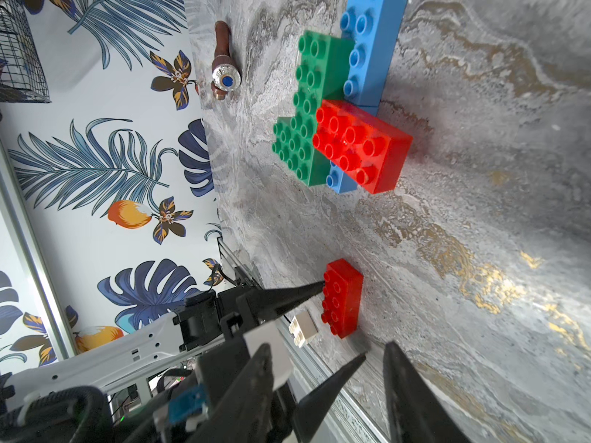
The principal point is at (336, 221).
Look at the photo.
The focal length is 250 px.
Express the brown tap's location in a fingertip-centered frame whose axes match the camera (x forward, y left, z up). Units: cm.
[25.0, 14.9, 24.5]

